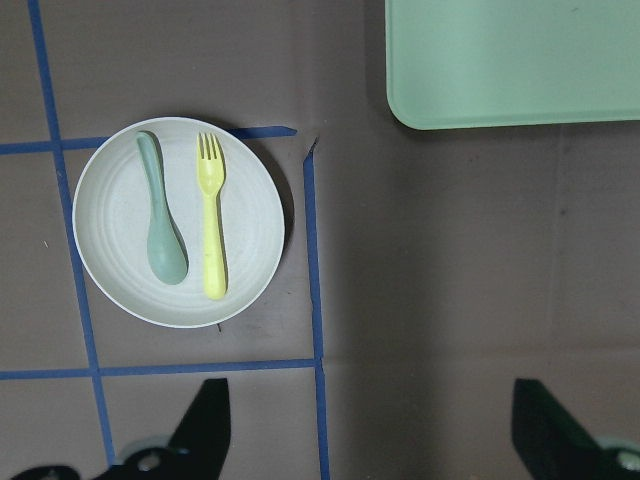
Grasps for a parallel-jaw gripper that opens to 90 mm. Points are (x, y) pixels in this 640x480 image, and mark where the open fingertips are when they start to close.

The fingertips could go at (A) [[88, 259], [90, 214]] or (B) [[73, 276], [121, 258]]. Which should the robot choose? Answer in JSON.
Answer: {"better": "B", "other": "too_narrow"}

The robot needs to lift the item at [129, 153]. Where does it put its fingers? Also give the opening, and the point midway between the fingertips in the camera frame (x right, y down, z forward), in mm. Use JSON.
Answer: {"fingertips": [[190, 225], [233, 210]], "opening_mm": 45, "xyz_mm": [-110, -21, 449]}

